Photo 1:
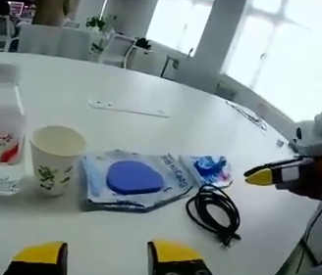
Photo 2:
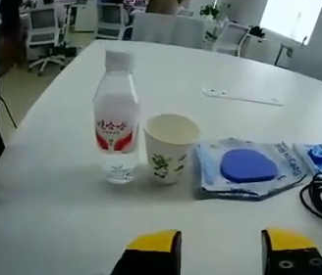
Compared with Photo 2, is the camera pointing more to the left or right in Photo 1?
right
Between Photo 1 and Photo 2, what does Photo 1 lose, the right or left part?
left
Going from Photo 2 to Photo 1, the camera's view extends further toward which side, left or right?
right
